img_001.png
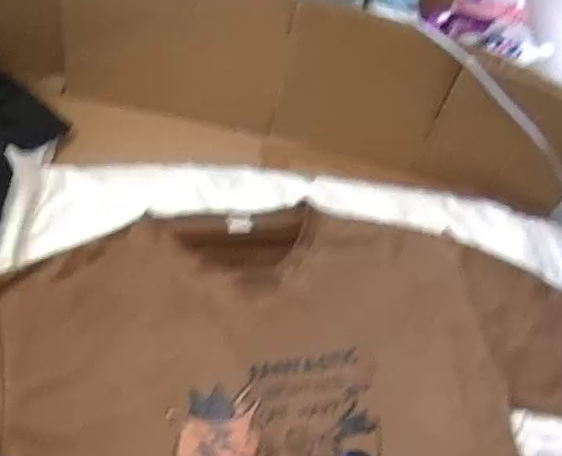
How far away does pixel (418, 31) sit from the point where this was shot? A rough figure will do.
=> approx. 633 mm
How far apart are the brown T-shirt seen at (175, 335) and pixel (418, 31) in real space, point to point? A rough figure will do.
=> approx. 429 mm
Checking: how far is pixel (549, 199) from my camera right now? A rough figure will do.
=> approx. 765 mm
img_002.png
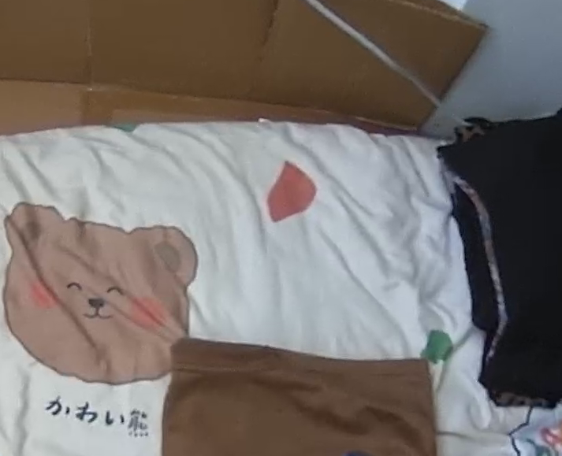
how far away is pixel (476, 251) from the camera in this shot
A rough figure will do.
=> approx. 613 mm
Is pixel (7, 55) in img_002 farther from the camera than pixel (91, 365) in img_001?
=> yes
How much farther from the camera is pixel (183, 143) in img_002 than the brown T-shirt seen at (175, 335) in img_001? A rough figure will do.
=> 114 mm
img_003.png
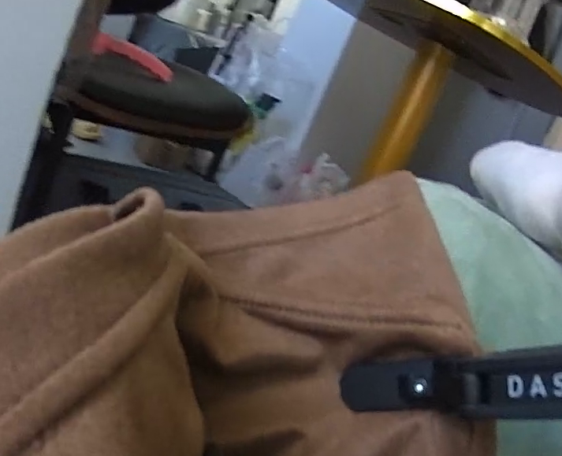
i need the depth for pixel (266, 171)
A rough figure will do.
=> approx. 2102 mm
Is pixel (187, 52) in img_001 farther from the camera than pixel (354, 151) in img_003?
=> no
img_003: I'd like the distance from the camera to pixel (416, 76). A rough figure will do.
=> approx. 986 mm
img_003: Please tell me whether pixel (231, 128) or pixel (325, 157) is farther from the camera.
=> pixel (325, 157)
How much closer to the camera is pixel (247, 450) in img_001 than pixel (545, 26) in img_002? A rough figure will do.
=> 131 mm
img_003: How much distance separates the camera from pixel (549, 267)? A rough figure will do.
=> approx. 391 mm
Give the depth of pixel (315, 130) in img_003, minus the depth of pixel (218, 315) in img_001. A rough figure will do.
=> 1456 mm
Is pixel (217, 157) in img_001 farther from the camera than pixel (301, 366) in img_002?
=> yes
